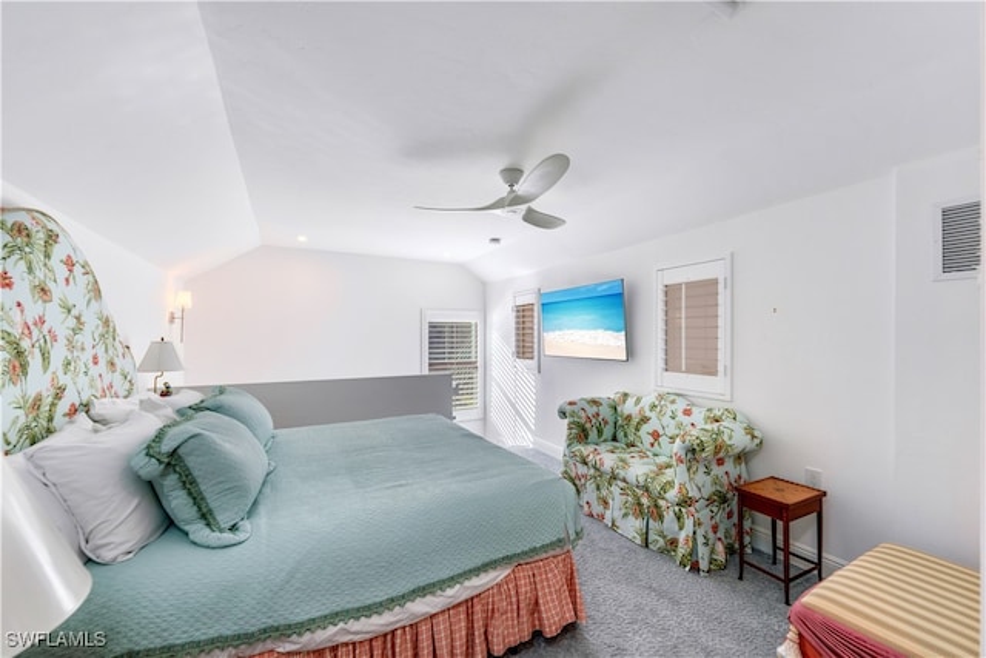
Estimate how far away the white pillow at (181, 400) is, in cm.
269.6
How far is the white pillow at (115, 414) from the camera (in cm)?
191.0
